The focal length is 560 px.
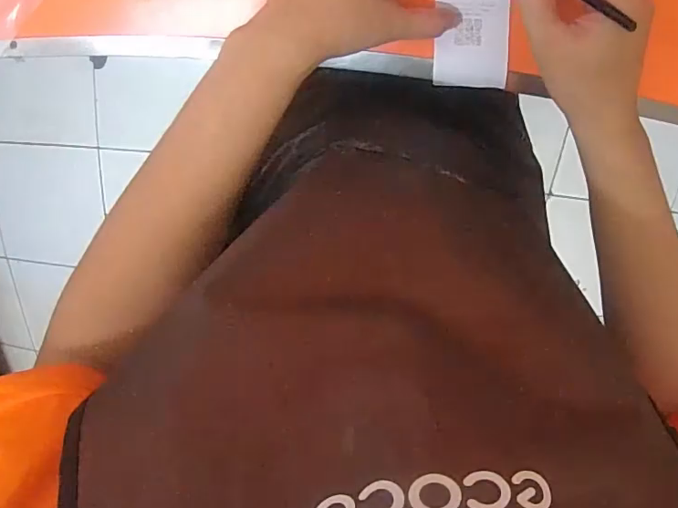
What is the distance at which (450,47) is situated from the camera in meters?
0.398

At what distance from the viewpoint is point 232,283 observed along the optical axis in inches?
10.12

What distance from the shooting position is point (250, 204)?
0.296m

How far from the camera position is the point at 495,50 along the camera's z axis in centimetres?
39.5

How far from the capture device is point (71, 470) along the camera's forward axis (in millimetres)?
189

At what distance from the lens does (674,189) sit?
1.466 meters
